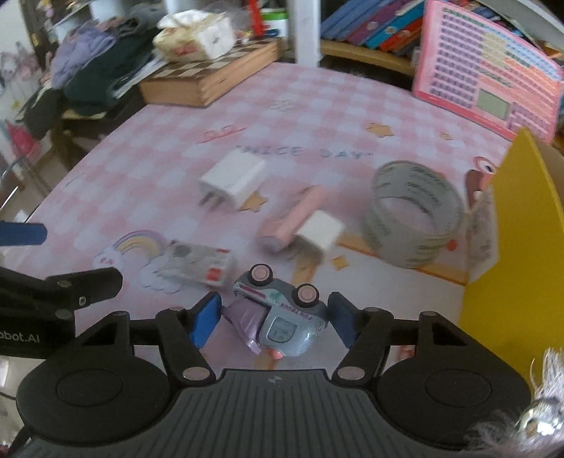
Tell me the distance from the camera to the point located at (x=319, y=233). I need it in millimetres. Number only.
191
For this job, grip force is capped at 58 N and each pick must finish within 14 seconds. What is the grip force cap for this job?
The grip force is capped at 58 N.
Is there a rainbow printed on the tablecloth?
Yes, a rainbow is printed on the tablecloth.
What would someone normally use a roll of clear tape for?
Sticking or sealing things
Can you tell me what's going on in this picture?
A black gripper is over a table with a pink checked cloth, where several small objects are scattered near a yellow box, a pink toy panel and some books.
